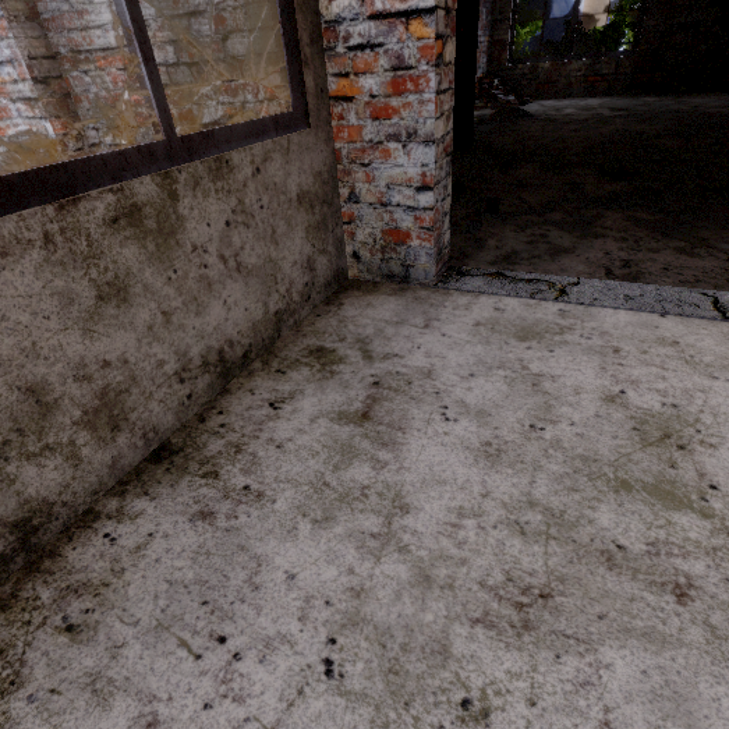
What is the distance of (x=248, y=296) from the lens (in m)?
1.84

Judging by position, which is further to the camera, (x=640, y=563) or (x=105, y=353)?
(x=105, y=353)

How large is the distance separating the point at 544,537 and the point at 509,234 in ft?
7.62

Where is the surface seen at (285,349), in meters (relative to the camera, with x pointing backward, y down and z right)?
(-2.01, -0.07, -0.36)

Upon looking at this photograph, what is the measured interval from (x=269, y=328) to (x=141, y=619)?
4.04 feet

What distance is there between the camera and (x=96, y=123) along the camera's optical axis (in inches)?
110

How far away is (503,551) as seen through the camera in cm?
111

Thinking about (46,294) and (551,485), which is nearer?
(46,294)

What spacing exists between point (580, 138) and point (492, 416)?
5.71m

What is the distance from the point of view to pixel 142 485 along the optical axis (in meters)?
1.40

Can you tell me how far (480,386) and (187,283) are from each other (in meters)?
1.11

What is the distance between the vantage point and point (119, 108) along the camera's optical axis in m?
2.67

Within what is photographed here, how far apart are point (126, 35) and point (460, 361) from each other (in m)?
1.49

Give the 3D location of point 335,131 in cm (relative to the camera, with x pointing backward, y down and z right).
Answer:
(-219, -113, -14)

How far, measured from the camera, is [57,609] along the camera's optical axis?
1.08 metres

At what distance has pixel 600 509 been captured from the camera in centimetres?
118

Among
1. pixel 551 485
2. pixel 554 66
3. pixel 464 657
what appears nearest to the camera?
pixel 464 657

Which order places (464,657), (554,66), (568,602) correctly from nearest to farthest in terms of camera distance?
1. (464,657)
2. (568,602)
3. (554,66)

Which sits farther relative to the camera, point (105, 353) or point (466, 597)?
point (105, 353)

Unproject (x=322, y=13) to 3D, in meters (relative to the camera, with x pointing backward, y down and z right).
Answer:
(-1.94, -1.50, -0.18)

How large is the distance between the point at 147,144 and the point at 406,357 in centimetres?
116

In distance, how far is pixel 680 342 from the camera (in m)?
1.80

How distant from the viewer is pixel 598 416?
1.48m
